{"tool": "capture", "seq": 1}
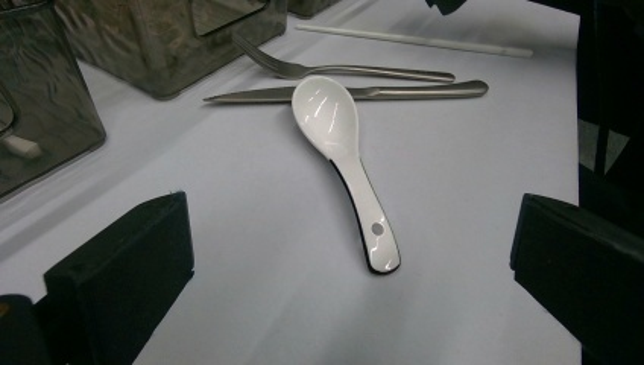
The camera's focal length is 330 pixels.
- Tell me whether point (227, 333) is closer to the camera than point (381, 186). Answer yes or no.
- yes
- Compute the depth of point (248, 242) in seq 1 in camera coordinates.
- approx. 6.4 in
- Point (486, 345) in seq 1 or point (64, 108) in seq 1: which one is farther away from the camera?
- point (64, 108) in seq 1
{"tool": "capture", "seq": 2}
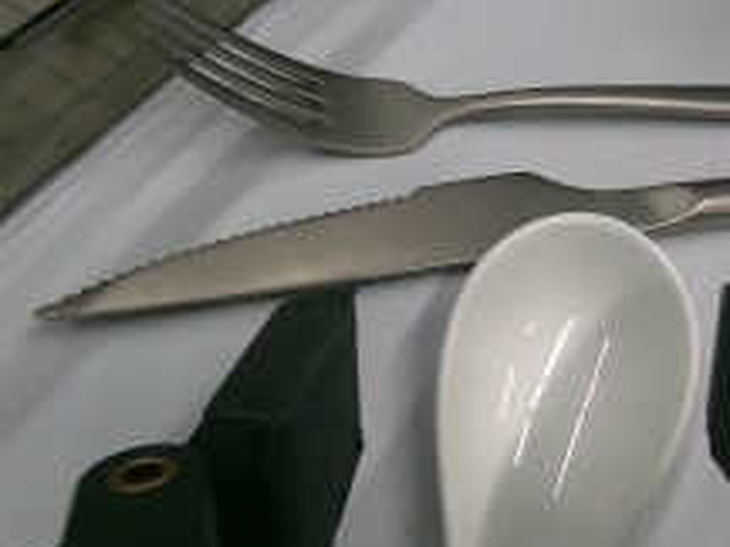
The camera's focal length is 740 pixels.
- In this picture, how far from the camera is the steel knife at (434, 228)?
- approx. 5.8 in
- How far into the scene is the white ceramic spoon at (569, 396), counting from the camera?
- approx. 4.4 in
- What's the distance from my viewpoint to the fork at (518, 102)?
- approx. 6.6 in
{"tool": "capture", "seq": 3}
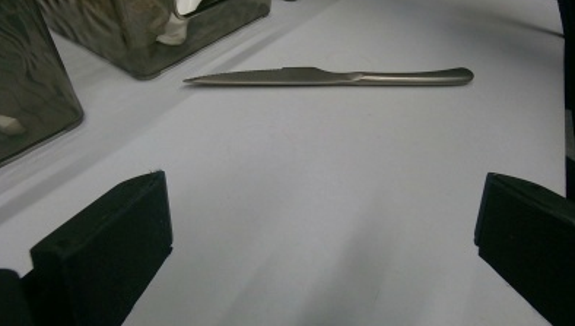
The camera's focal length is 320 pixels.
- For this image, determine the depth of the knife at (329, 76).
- approx. 9.4 in
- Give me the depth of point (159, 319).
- approx. 4.9 in
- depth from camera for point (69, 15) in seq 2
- approx. 5.4 in
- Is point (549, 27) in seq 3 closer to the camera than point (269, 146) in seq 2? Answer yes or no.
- no
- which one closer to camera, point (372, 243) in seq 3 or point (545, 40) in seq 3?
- point (372, 243) in seq 3
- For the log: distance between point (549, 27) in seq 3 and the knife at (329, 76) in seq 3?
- approx. 12.3 in
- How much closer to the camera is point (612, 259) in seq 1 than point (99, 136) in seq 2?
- 3.9 in
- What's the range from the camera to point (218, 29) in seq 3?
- approx. 9.7 in
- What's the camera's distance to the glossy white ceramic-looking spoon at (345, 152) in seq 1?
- approx. 7.7 in
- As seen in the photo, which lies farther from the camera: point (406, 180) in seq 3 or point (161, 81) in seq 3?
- point (161, 81) in seq 3
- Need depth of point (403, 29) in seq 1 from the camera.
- approx. 13.7 in
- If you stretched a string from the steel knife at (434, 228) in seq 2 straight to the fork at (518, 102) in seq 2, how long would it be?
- approx. 1.7 in
